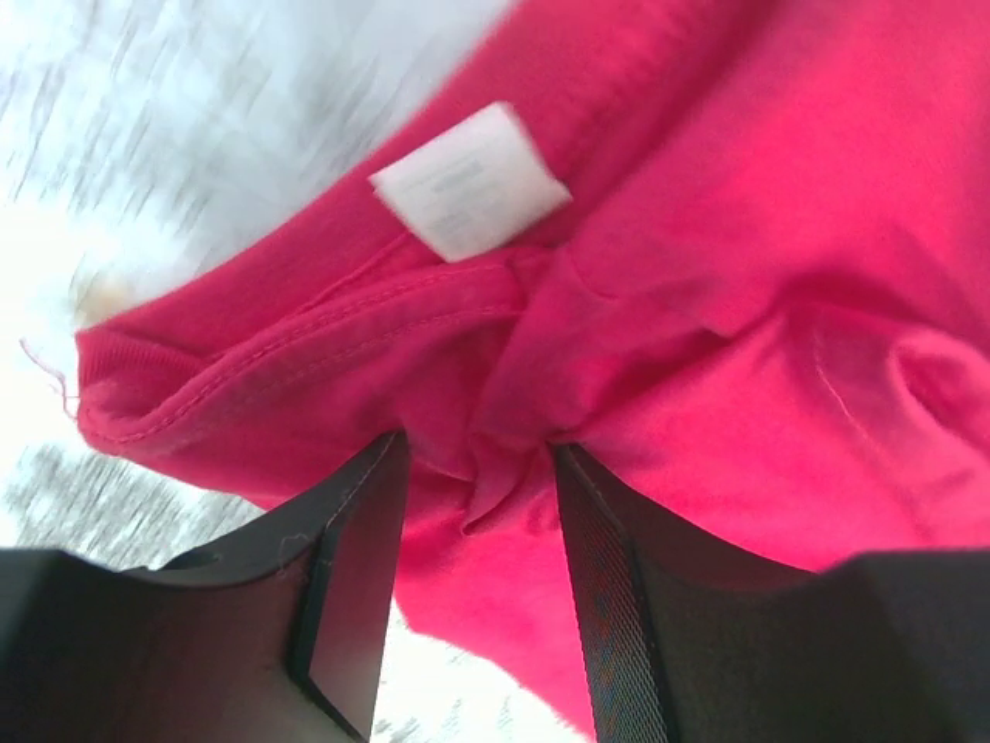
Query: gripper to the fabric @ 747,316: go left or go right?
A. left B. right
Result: B
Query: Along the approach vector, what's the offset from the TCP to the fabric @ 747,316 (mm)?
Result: 8 mm.
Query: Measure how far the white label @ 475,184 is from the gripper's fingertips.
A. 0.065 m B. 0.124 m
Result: A
